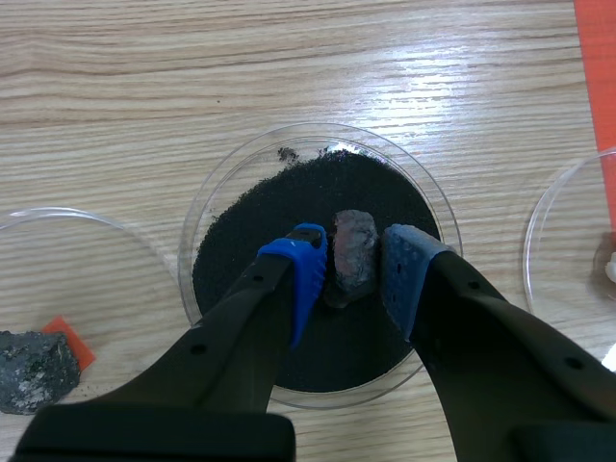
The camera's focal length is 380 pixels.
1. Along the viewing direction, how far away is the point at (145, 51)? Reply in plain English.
Measured from the camera, the point at (145, 51) is 14 cm away.
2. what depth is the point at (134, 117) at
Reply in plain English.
The z-distance from the camera to the point at (134, 117) is 13 cm.
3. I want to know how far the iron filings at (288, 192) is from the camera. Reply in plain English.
The iron filings at (288, 192) lie at roughly 13 cm from the camera.
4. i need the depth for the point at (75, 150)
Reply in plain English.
The range from the camera to the point at (75, 150) is 13 cm.
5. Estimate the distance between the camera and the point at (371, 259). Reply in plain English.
Measured from the camera, the point at (371, 259) is 14 cm away.
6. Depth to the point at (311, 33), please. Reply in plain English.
The distance between the lens and the point at (311, 33) is 14 cm.
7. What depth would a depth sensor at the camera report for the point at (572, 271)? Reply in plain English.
In this image, the depth of the point at (572, 271) is roughly 14 cm.
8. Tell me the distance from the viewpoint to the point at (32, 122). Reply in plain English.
In camera coordinates, the point at (32, 122) has a depth of 13 cm.
